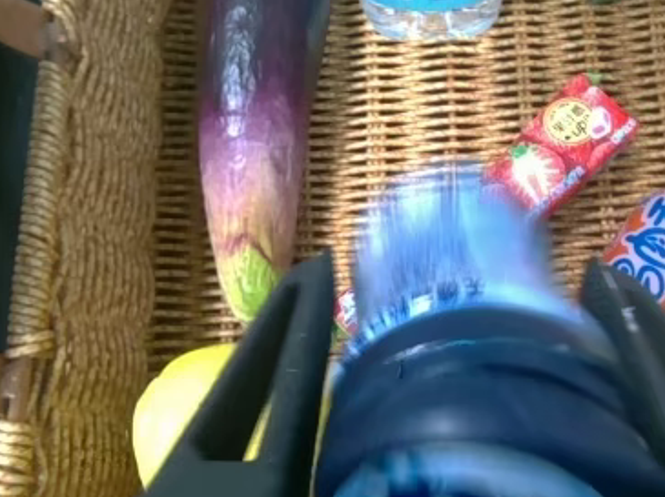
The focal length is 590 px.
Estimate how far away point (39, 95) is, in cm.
17.6
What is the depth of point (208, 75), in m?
0.21
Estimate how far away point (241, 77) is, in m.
0.20
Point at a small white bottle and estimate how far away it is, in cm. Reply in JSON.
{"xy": [423, 4], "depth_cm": 22.5}
